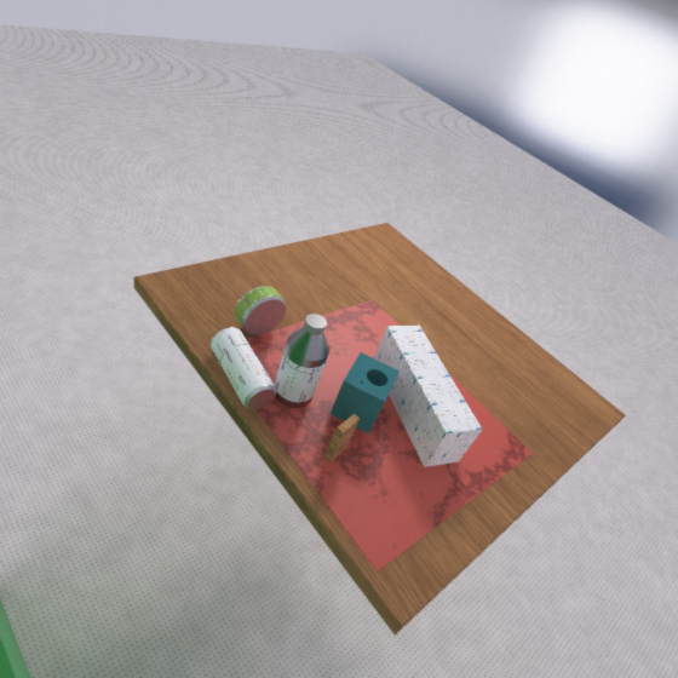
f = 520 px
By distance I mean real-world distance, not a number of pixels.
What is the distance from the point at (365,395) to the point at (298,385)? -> around 10 cm
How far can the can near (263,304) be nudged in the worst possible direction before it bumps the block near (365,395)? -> around 16 cm
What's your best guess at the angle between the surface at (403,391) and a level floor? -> around 90°
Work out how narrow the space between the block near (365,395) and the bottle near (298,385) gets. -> around 4 cm
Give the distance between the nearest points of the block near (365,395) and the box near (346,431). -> around 4 cm
